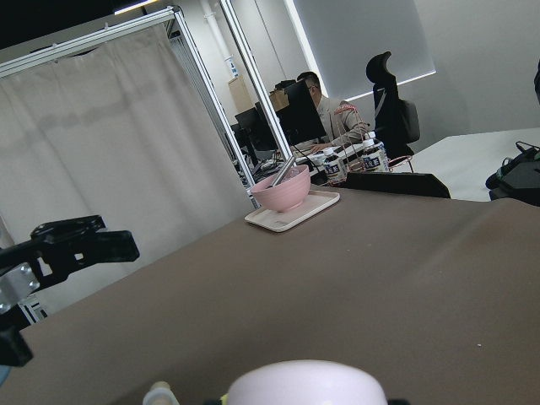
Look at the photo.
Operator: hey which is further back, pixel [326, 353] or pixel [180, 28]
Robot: pixel [180, 28]
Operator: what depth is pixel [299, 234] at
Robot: 0.962 m
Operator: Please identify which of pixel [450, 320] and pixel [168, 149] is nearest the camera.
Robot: pixel [450, 320]
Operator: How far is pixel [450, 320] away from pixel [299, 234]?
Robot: 0.521 m
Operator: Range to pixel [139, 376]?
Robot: 0.636 m
